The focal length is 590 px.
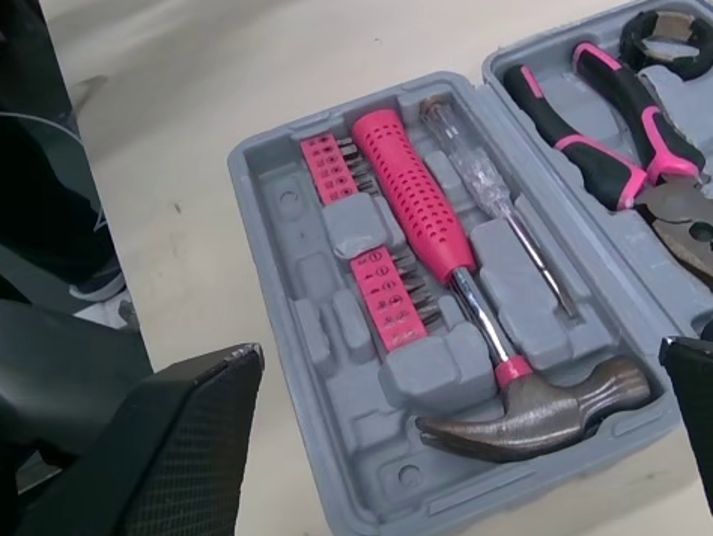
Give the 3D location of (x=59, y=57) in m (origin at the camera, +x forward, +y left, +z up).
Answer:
(0.409, 0.189, 0.134)

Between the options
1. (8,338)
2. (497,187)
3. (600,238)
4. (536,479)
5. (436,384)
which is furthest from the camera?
(8,338)

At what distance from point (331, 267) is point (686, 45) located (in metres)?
0.21

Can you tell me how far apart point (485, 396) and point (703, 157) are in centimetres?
13.6

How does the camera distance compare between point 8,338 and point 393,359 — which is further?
point 8,338

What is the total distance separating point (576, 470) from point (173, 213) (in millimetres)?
215

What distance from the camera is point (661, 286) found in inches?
8.00

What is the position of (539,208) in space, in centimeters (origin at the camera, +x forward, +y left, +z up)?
(23.5, -7.3, 2.3)

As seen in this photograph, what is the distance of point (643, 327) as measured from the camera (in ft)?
0.64

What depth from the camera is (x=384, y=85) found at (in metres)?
0.32

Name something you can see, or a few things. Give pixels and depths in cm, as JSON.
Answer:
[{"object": "hammer", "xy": [427, 219], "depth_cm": 24.1}, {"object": "tool case", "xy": [304, 363], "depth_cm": 21.3}]

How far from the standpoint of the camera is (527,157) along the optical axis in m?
0.25

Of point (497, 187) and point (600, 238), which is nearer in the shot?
point (600, 238)

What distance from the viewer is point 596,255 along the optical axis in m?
0.21

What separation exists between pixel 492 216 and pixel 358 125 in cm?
8.2

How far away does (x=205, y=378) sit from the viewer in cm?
8.2

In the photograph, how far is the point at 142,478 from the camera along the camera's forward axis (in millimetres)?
62

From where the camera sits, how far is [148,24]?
1.357 ft
